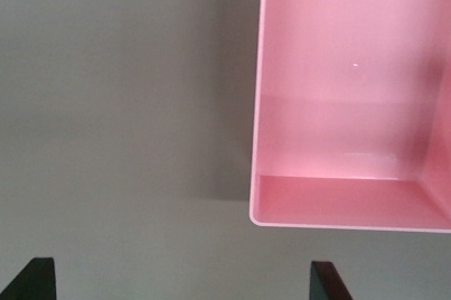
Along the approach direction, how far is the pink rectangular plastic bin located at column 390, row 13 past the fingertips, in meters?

0.347 meters.

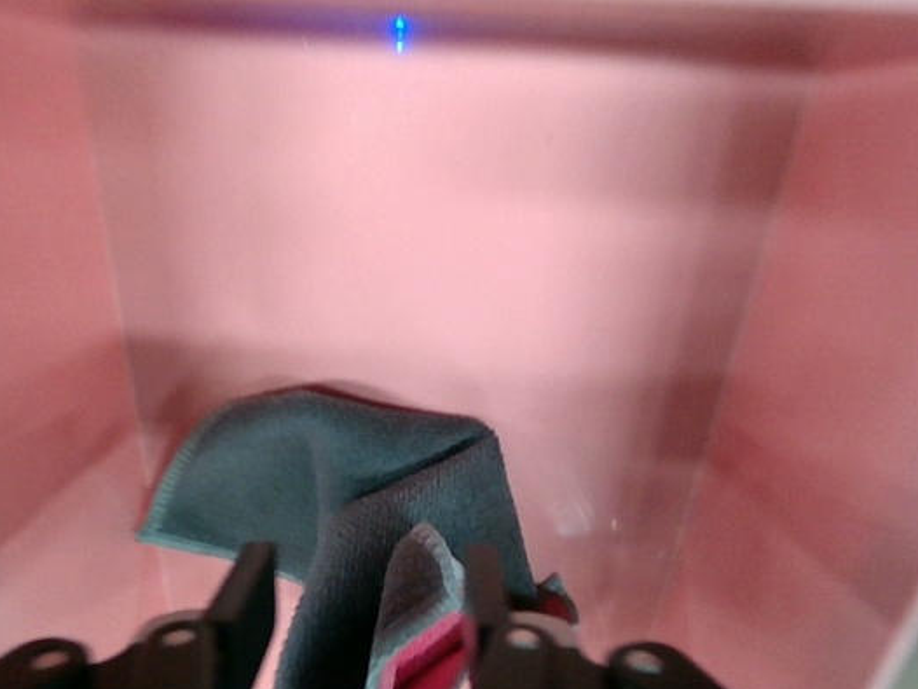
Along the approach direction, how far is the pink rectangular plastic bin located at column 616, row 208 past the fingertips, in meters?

0.064 meters.

